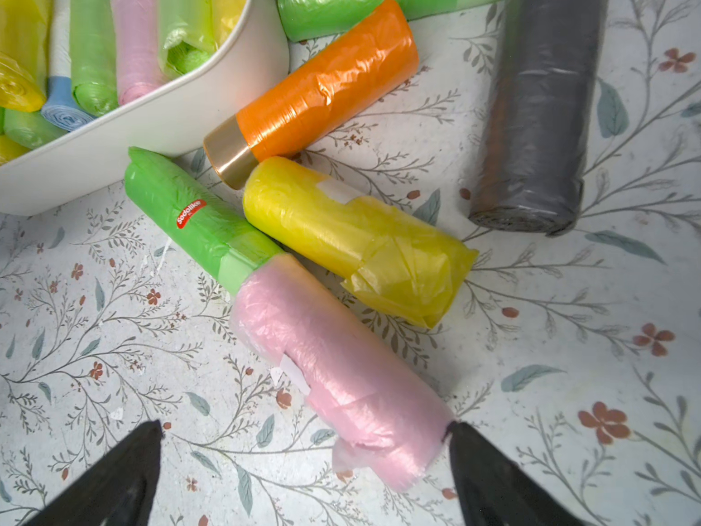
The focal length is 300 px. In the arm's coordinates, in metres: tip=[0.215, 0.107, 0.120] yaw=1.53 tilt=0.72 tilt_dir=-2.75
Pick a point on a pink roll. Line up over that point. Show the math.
Pink roll: at (389, 417)
Where the gripper would land: (353, 396)
Gap right in the image ≈ 0.018 m
Gap up in the image ≈ -0.008 m
Image right, in the arm's axes = (cos(yaw), sin(yaw)) = (cos(1.53), sin(1.53)) = (0.041, 0.999)
Image up, in the arm's axes = (-sin(yaw), cos(yaw)) = (-0.999, 0.041)
Move = gap right * image right + gap up * image up = 0.018 * (0.041, 0.999) + (-0.008) * (-0.999, 0.041) = (0.009, 0.018) m
Goal = tip + move = (0.215, 0.107) + (0.009, 0.018) = (0.224, 0.125) m
Distance to move = sqrt(0.009^2 + 0.018^2) = 0.02012 m
Lined up before the move (within 0.02 m)? 0.02012 >= 0.02, so no
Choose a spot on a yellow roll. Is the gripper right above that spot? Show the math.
Yellow roll: at (400, 263)
Where the gripper would land: (353, 396)
Gap right in the image ≈ 0.026 m
Gap up in the image ≈ 0.062 m
Image right, in the arm's axes = (cos(yaw), sin(yaw)) = (cos(1.53), sin(1.53)) = (0.041, 0.999)
Image up, in the arm's axes = (-sin(yaw), cos(yaw)) = (-0.999, 0.041)
Move = gap right * image right + gap up * image up = 0.026 * (0.041, 0.999) + 0.062 * (-0.999, 0.041) = (-0.061, 0.029) m
Goal = tip + move = (0.215, 0.107) + (-0.061, 0.029) = (0.154, 0.136) m
Distance to move = sqrt((-0.061)^2 + 0.029^2) = 0.068 m
Lined up (within 0.02 m)? 0.068 >= 0.02, so no
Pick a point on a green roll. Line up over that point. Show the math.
Green roll: at (201, 223)
Where the gripper would land: (353, 396)
Gap right in the image ≈ -0.104 m
Gap up in the image ≈ 0.096 m
Image right, in the arm's axes = (cos(yaw), sin(yaw)) = (cos(1.53), sin(1.53)) = (0.041, 0.999)
Image up, in the arm's axes = (-sin(yaw), cos(yaw)) = (-0.999, 0.041)
Move = gap right * image right + gap up * image up = -0.104 * (0.041, 0.999) + 0.096 * (-0.999, 0.041) = (-0.100, -0.100) m
Goal = tip + move = (0.215, 0.107) + (-0.100, -0.100) = (0.115, 0.007) m
Distance to move = sqrt((-0.100)^2 + (-0.100)^2) = 0.141 m
Lined up before the move (within 0.02 m)? 0.141 >= 0.02, so no
